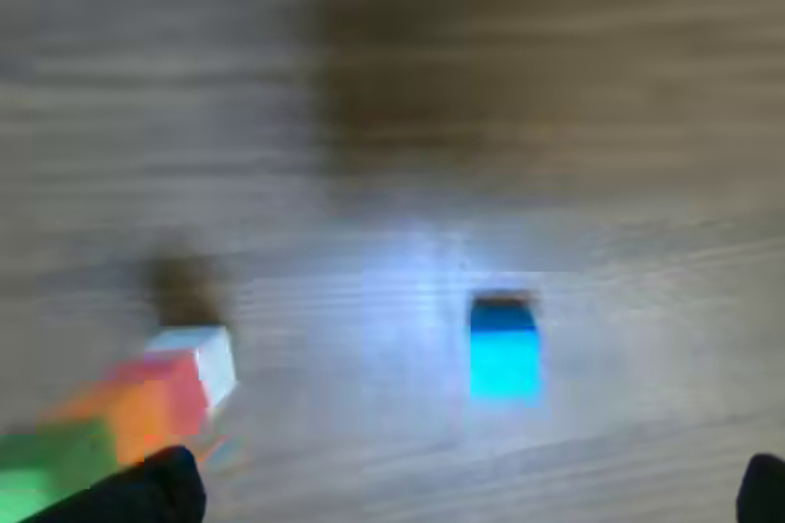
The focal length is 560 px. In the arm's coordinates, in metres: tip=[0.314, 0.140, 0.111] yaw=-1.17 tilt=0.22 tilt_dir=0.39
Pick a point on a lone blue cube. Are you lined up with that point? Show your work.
Lone blue cube: at (505, 350)
Where the gripper would land: (472, 297)
Error right in the picture ≈ 0.013 m
Error up in the picture ≈ -0.013 m
Picture right, in the arm's axes = (cos(yaw), sin(yaw)) = (cos(-1.17), sin(-1.17)) = (0.390, -0.921)
Picture up, in the arm's axes = (-sin(yaw), cos(yaw)) = (0.921, 0.390)
Move = error right × picture right + error up × picture up = 0.013 × (0.390, -0.921) + (-0.013) × (0.921, 0.390) = (-0.007, -0.017) m
Target = tip + move = (0.314, 0.140) + (-0.007, -0.017) = (0.307, 0.123) m
Distance to move = √((-0.007)² + (-0.017)²) = 0.018 m
Lined up (within 0.02 m)? 0.018 < 0.02, so yes
